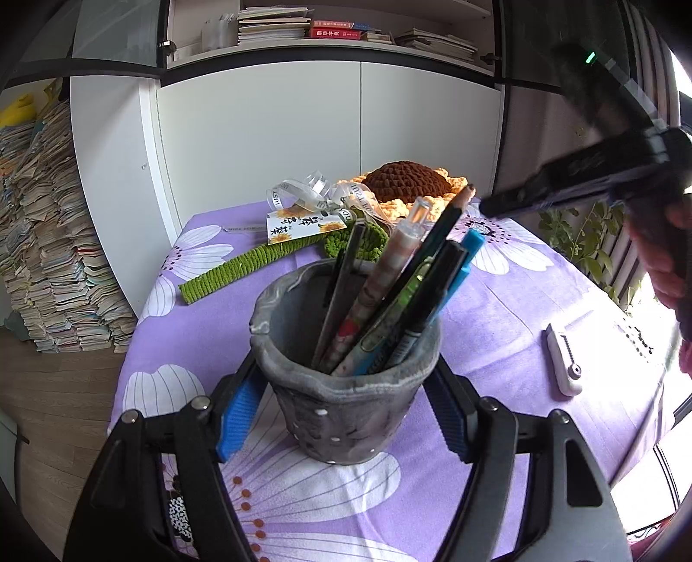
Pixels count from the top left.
Query: What's the range from the camera to the surface at 122,295?
(A) 66 cm
(B) 153 cm
(C) 232 cm
(D) 101 cm
Result: A
Query: Could you estimate how far the surface at 469,172 is from the camera?
(A) 81 cm
(B) 126 cm
Result: A
Query: depth from camera for the surface at 536,376
(A) 17 cm
(B) 9 cm
(C) 5 cm
Result: A
Query: Find the real distance, not the image one, between the surface at 212,292 and the surface at 536,376.
(A) 33 cm
(B) 17 cm
(C) 9 cm
(D) 62 cm
Result: A
Query: Would you say the surface at 361,126 or the surface at 212,292 is farther from the camera?
(A) the surface at 212,292
(B) the surface at 361,126
Result: B
Query: In three-dimensional space, how far apart are the surface at 361,126 and the surface at 469,172?
(A) 20 cm
(B) 92 cm
(C) 43 cm
Result: C
Query: Depth of the surface at 224,185 from the viewer?
(A) 128 cm
(B) 61 cm
Result: B
Query: How far from the camera would you say the surface at 343,132 is?
(A) 62 cm
(B) 136 cm
Result: A
